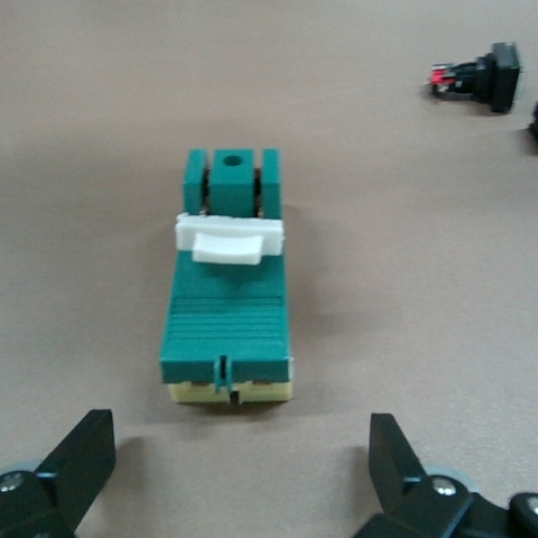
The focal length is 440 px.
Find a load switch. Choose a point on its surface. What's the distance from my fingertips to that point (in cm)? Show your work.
Where the fingertips would meet: at (240, 438), depth ≈ 16.4 cm
Load switch: at (230, 298), depth ≈ 16.0 cm
Ahead = object depth − fingertip depth = 16.0 − 16.4 = -0.4 cm
Right of the fingertips ≈ -0.4 cm
Down from the fingertips ≈ -5.3 cm
Total distance = √(ahead² + right² + down²) = √((-0.4)² + (-0.4)² + (-5.3)²) = 5.3 cm
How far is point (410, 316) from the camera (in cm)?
19.0
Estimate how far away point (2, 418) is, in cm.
15.8
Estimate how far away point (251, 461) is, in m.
0.15
